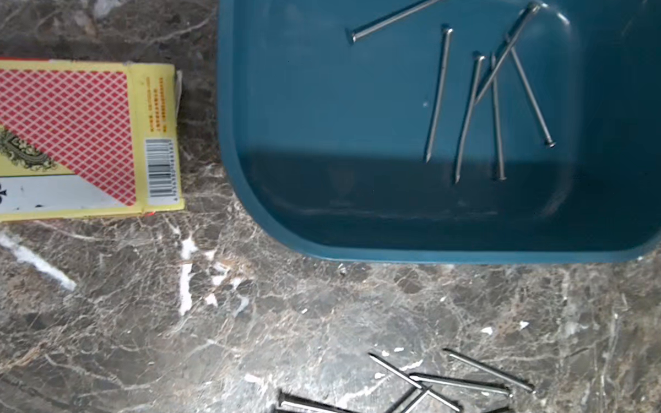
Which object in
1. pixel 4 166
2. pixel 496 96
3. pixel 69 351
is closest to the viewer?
pixel 4 166

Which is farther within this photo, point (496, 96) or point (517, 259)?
point (496, 96)

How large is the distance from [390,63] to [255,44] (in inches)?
3.10

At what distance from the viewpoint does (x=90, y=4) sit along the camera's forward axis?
7.11 inches

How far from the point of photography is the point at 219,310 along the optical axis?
198 millimetres

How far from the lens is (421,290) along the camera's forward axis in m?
0.23

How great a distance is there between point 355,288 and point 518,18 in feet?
0.63

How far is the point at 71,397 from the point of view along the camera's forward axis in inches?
6.94

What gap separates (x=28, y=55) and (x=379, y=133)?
181 millimetres

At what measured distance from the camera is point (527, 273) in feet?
0.85

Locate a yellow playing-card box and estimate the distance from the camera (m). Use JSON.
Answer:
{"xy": [38, 135], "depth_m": 0.158}

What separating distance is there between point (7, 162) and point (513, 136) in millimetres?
275

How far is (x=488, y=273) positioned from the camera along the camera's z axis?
0.25m

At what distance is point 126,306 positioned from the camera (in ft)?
0.60

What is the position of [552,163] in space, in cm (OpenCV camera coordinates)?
(14.8, -2.6, 25.8)

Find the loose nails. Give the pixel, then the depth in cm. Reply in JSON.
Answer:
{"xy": [330, 409], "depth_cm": 21.5}

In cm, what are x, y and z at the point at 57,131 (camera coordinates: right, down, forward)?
(-12.2, -3.1, 16.0)

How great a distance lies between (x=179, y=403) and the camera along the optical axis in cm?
19.2

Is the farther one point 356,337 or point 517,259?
point 356,337
